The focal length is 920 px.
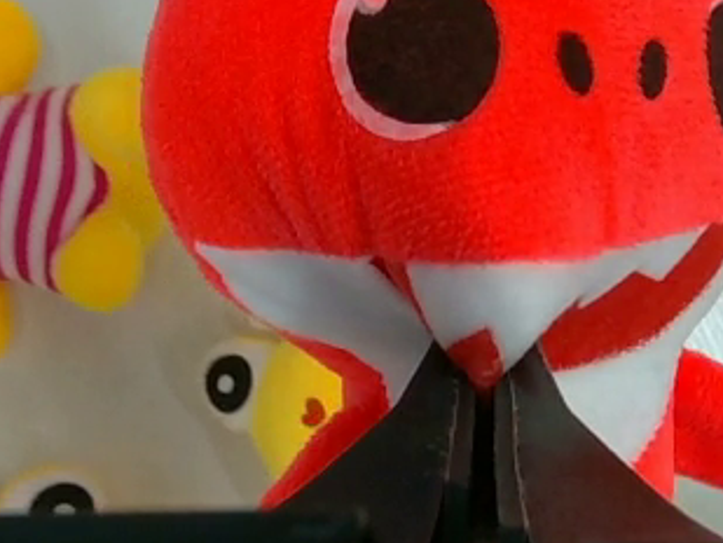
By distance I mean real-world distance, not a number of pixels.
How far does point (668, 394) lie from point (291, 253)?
8.1 centimetres

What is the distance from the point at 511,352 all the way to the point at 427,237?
22mm

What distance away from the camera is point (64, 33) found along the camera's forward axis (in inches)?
17.48

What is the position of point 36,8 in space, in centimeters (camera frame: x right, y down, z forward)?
(-15.1, -12.4, 44.5)

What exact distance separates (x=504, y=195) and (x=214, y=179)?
4.1cm

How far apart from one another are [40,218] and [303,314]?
265 millimetres

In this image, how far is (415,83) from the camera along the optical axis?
115 millimetres

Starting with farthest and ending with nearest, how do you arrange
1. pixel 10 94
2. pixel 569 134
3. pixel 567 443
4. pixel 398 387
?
pixel 10 94
pixel 398 387
pixel 569 134
pixel 567 443

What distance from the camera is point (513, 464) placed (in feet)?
0.296

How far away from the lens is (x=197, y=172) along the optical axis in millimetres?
131

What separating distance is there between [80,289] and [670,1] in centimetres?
29.6

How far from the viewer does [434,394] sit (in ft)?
0.373

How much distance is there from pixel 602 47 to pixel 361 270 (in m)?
0.044

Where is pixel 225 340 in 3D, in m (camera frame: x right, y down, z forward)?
(-0.057, 0.029, 0.404)

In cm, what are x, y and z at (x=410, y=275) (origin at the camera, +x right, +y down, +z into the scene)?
(0.7, 0.0, 12.0)

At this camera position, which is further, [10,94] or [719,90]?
[10,94]

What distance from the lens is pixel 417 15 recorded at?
0.378 feet

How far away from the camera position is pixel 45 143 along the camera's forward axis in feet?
1.219

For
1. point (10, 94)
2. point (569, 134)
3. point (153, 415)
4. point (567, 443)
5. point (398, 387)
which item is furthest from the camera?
point (153, 415)

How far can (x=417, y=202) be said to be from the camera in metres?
0.115

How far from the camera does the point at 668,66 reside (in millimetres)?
123

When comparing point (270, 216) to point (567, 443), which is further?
point (270, 216)

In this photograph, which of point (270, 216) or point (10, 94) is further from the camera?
point (10, 94)
